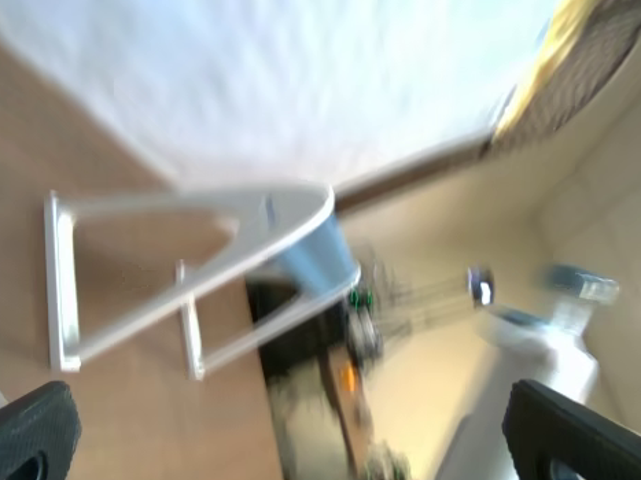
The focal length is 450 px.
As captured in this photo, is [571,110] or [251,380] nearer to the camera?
[251,380]

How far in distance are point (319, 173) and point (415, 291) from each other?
338.0 centimetres

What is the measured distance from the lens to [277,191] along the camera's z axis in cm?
38.9

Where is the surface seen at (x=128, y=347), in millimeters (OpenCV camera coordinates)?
(-228, 128, 507)

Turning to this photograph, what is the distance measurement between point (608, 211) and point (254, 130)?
3.731 metres

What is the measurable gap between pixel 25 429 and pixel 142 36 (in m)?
0.523

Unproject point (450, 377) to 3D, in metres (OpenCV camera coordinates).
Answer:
(1.108, 1.184, 3.918)

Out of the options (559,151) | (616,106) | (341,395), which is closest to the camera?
(341,395)

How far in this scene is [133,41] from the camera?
499 mm

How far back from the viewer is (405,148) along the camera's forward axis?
39.13 inches

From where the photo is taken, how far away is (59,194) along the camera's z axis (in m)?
0.455

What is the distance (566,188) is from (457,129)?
3.539 metres

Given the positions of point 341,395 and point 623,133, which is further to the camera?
point 623,133

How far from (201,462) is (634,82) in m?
3.384

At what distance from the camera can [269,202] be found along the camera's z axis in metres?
0.385

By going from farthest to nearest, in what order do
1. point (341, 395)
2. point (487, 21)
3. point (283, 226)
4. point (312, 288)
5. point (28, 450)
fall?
point (341, 395), point (487, 21), point (312, 288), point (283, 226), point (28, 450)

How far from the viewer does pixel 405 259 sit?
4264mm

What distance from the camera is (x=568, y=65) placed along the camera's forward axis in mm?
874

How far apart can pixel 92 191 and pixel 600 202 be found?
158.85 inches

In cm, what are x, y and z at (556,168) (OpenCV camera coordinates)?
(187.1, -57.6, 372.7)

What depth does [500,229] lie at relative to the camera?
4.430 m

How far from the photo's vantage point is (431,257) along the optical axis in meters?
4.297

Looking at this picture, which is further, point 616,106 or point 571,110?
point 616,106
